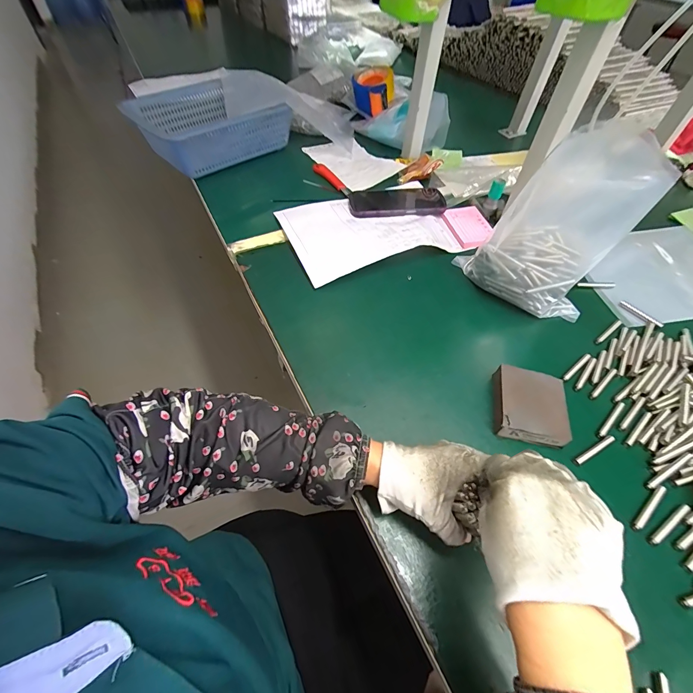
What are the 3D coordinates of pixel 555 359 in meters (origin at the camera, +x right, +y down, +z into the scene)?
(0.284, 0.018, 0.465)

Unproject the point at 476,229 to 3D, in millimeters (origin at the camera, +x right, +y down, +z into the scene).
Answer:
(227, -204, 599)

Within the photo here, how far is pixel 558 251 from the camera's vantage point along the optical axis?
461 millimetres

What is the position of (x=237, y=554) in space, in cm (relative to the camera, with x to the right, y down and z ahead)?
(-12.5, 23.7, 39.1)

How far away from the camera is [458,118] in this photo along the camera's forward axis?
129.2 centimetres

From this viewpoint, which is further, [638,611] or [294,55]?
[294,55]

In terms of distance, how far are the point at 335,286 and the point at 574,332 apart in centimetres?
34.1

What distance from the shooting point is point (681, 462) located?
13.88 inches

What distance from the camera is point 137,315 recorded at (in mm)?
1712

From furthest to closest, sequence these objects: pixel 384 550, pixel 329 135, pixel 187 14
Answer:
pixel 187 14 > pixel 329 135 > pixel 384 550

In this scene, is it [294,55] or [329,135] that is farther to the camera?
[294,55]

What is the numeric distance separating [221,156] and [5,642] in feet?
2.52

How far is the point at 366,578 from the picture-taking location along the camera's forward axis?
49.6 centimetres

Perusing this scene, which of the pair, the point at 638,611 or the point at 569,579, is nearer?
the point at 569,579

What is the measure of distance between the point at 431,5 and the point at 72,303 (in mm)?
1951

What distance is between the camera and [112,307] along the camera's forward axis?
1.70 meters

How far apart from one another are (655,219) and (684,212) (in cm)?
6.9

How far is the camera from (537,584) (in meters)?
0.18

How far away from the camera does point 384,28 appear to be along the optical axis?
5.063 feet

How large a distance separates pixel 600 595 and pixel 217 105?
3.374ft

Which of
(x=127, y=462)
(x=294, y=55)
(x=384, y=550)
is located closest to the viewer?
(x=127, y=462)

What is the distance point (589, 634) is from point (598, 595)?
0.75 inches

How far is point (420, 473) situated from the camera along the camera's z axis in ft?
0.95
